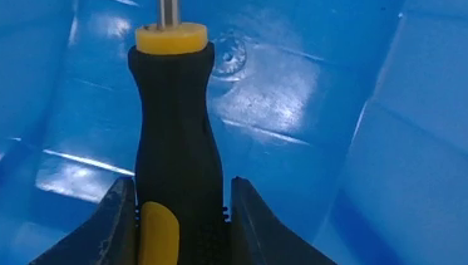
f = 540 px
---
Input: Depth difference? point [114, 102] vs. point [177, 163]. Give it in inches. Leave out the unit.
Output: 3.8
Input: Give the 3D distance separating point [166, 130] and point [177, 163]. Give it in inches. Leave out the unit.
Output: 0.3
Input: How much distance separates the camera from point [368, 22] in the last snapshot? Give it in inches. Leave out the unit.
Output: 8.7
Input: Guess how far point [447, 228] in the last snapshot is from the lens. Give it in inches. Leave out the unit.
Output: 6.3
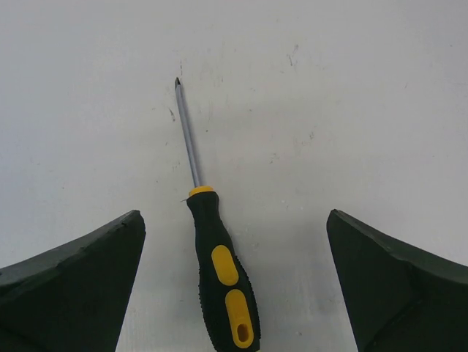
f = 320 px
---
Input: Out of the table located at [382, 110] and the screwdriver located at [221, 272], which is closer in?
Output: screwdriver
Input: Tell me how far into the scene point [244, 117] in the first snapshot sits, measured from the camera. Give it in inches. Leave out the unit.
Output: 8.9
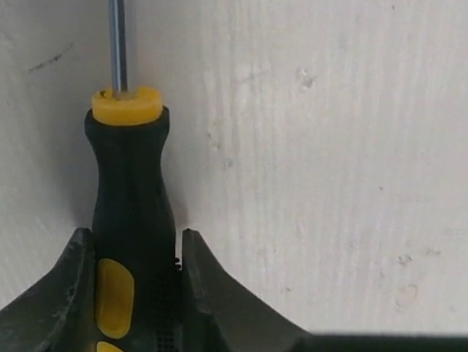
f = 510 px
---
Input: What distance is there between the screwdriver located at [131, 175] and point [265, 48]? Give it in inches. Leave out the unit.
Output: 1.9
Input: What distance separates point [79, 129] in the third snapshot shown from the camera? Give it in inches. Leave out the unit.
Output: 5.2
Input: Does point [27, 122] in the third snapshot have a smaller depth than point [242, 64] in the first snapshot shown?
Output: Yes.
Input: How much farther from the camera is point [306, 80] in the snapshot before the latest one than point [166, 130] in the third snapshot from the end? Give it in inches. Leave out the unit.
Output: 4.5
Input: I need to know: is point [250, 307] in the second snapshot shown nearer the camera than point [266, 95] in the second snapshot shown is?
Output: Yes.
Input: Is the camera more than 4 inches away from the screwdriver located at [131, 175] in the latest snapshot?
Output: Yes.
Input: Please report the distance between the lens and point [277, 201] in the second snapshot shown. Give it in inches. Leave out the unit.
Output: 8.3
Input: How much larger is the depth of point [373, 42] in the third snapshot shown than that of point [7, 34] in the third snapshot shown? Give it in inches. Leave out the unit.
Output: 0.9
